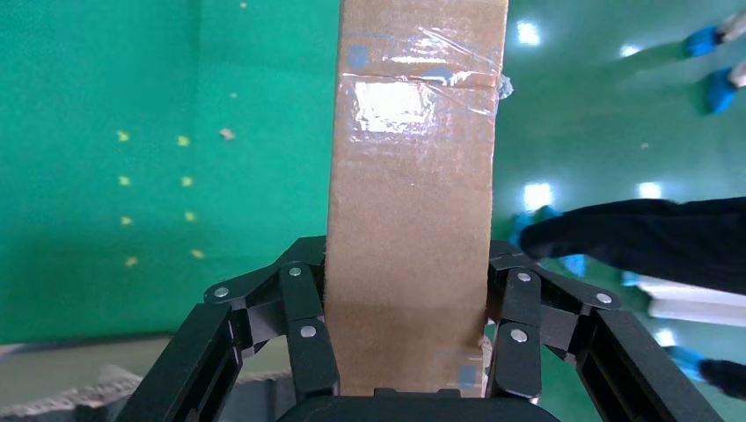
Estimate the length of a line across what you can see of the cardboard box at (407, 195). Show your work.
Real size ≈ 4.9 cm
Edge pixels: (331, 191), (490, 201)
Apparent size = √((490 - 331)² + (201 - 191)²) = 159 px
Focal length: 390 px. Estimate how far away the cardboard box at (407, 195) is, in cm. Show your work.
Depth = focal length × real size / apparent size = 390 × 4.9 / 159 = 12.0 cm
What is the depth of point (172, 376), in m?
0.079
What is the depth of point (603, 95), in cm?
104.6
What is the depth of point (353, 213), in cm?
11.7
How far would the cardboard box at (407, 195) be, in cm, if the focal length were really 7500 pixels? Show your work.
Depth = focal length × real size / apparent size = 7500 × 4.9 / 159 = 231.1 cm
